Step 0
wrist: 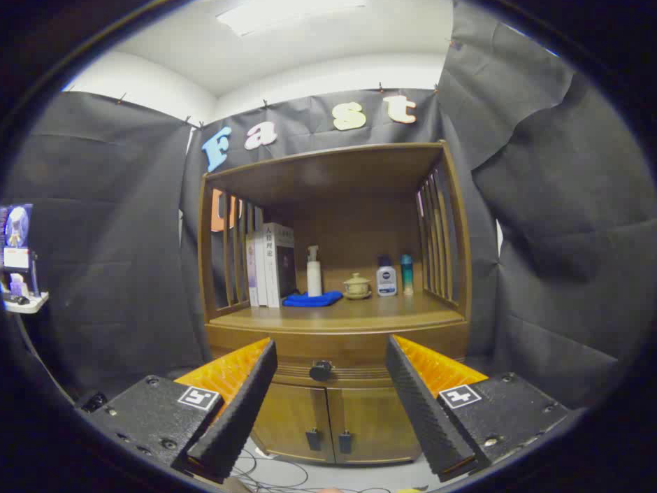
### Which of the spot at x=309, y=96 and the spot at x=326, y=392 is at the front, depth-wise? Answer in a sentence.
It looks like the spot at x=326, y=392 is nearer.

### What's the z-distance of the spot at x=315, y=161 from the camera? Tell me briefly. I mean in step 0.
Approximately 47 centimeters.

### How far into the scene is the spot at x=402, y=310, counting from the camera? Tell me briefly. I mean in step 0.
Maybe 47 centimeters.

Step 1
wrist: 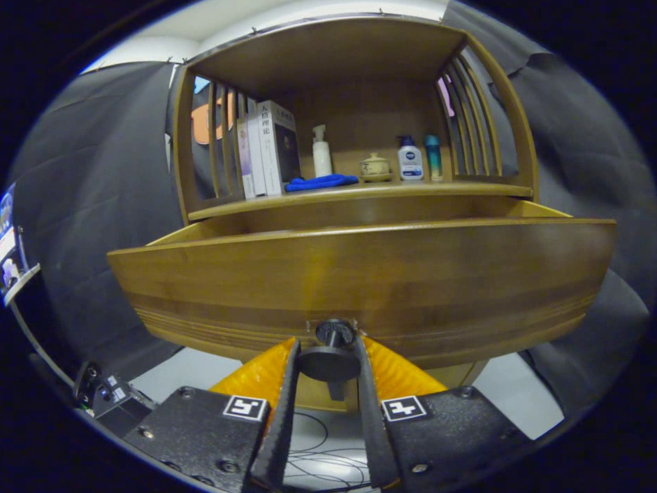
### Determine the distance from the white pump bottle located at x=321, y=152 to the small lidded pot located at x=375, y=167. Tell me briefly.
Just about 15 centimeters.

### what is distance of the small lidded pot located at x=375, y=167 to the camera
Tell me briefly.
Somewhere near 50 centimeters.

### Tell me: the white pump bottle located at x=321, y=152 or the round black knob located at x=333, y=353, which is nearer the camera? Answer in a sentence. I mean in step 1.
The round black knob is nearer.

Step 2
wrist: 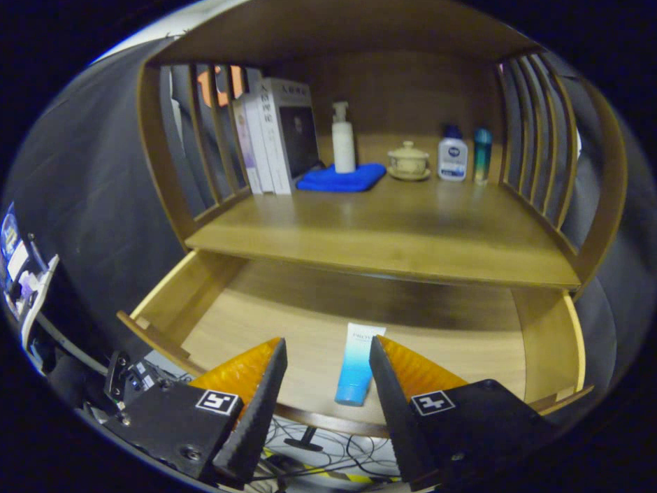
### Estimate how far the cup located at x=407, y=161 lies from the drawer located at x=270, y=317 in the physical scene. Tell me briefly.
approx 39 centimeters

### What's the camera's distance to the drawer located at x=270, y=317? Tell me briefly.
Looks like 31 centimeters.

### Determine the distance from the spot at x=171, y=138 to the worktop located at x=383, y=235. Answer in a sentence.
That's roughly 120 centimeters.

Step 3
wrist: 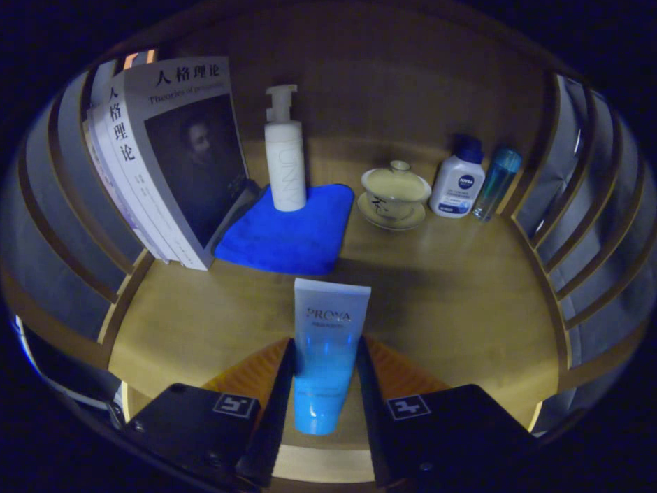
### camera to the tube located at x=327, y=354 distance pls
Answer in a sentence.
I'd estimate 12 centimeters.

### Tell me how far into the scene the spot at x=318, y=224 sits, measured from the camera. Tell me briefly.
Roughly 24 centimeters.

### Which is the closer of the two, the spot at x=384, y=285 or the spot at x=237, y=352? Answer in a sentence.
The spot at x=237, y=352 is the nearer one.

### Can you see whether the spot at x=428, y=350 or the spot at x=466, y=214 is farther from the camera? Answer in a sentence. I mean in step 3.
The spot at x=466, y=214 is more distant.

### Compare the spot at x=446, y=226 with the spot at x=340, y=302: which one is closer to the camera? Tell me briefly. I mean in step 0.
Going with the spot at x=446, y=226.

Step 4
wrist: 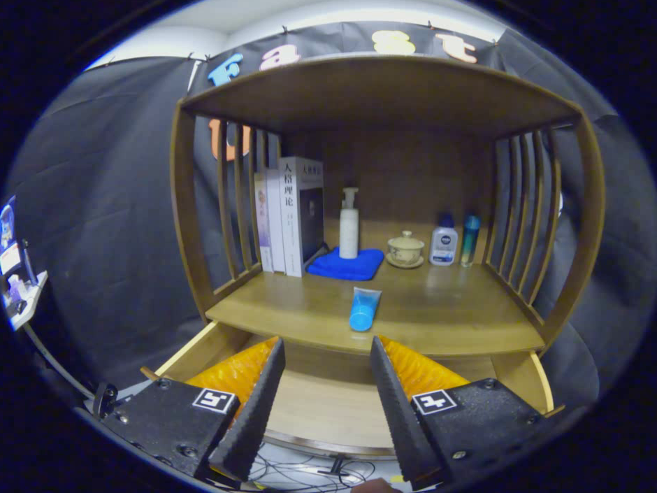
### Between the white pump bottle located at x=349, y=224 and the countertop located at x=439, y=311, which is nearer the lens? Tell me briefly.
Going with the countertop.

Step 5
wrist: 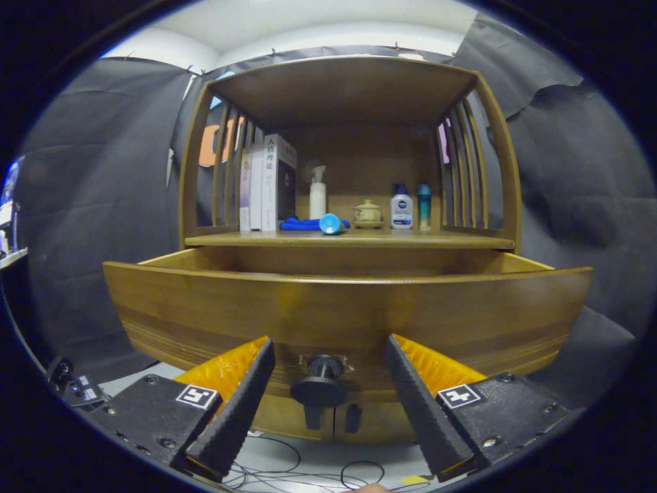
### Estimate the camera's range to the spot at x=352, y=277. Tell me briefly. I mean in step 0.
Roughly 73 centimeters.

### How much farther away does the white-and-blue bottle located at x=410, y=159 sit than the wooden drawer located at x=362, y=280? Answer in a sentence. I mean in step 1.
The gap is 37 centimeters.

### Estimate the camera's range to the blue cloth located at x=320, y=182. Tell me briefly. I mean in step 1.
Maybe 47 centimeters.

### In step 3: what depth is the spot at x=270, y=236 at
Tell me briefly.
23 centimeters.

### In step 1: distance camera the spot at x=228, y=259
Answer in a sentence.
I'd say 14 centimeters.

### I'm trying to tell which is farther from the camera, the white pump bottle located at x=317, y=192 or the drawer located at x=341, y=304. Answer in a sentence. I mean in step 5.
The white pump bottle is farther.

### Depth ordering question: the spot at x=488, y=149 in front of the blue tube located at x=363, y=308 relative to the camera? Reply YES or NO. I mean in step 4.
NO

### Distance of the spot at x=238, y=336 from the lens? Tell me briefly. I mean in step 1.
Roughly 16 centimeters from the viewpoint.

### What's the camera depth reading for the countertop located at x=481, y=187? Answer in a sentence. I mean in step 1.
It's 22 centimeters away.

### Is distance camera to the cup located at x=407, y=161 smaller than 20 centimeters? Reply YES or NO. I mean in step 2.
NO

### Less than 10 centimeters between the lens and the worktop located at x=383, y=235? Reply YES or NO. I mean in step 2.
NO

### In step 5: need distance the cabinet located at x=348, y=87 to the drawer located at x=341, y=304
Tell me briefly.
~52 centimeters

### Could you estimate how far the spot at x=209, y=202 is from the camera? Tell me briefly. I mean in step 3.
Maybe 22 centimeters.

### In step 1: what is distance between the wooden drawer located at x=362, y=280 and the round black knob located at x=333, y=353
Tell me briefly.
About 5 centimeters.

